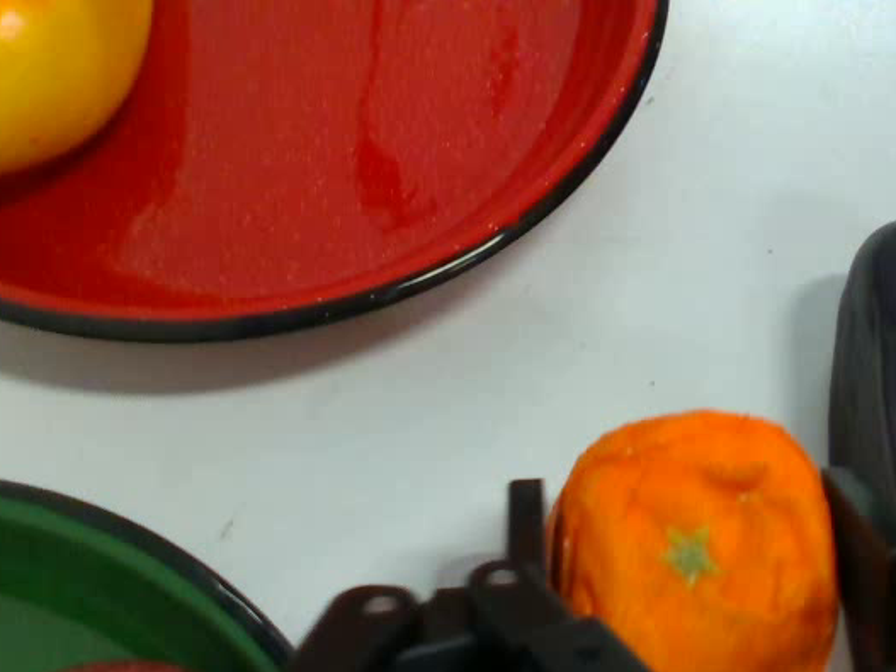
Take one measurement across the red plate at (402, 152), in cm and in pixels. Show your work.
True size ≈ 14.9 cm
Edge pixels: (34, 169), (590, 169)
Size in the image = 590 - 34 = 556 px
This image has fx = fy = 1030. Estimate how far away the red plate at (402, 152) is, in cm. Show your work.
Depth = focal length × true size / size in the image = 1030 × 14.9 / 556 = 27.6 cm
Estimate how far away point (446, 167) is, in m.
0.283
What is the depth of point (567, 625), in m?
0.123
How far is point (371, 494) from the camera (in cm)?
24.6
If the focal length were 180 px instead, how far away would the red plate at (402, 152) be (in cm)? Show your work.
Depth = focal length × true size / size in the image = 180 × 14.9 / 556 = 4.8 cm
